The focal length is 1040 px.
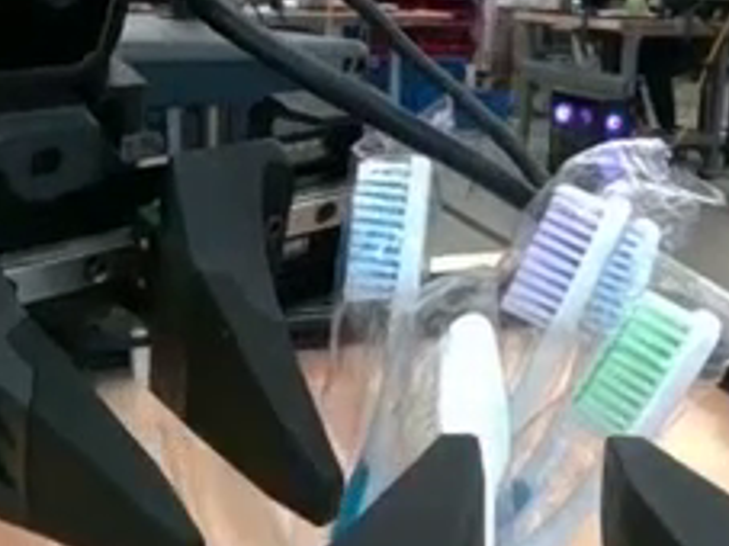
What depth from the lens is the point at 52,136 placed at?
0.701 feet

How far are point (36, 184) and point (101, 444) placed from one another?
0.219ft

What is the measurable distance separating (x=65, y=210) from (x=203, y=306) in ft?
0.130

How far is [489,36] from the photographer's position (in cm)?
574.9

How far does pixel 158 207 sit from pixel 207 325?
38 millimetres

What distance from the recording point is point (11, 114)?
213 millimetres

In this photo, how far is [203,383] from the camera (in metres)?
0.210

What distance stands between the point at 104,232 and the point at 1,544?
0.245 metres

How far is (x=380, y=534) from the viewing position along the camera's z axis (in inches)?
3.13

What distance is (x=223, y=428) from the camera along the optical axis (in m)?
0.206

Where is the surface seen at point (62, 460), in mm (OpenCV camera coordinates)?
(-49, 31, 172)

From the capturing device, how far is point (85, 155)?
21.9 cm

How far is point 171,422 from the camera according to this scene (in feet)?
1.746

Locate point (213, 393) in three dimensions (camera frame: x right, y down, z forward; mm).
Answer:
(-29, 24, 208)

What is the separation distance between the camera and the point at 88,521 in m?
0.173

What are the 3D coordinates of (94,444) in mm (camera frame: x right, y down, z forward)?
(-43, 28, 171)
